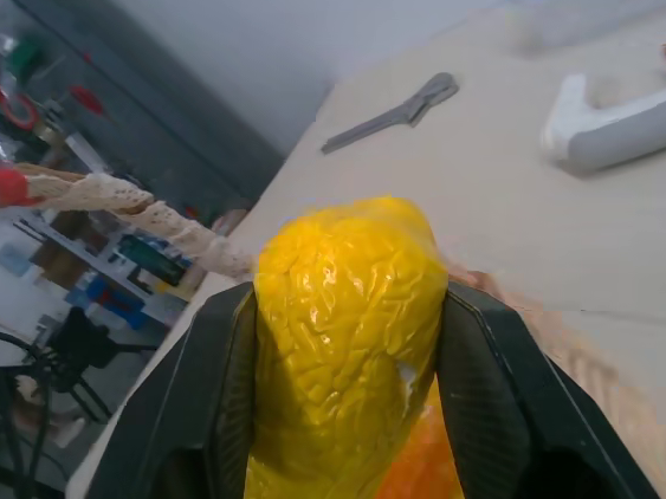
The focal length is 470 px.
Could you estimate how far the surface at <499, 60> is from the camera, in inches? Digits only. 18.6
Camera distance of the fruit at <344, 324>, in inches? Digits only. 3.1
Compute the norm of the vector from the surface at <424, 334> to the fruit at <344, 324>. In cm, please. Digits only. 1.5
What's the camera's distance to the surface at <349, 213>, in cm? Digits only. 9.3
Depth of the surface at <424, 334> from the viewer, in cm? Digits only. 8.4
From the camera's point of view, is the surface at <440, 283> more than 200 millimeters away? no
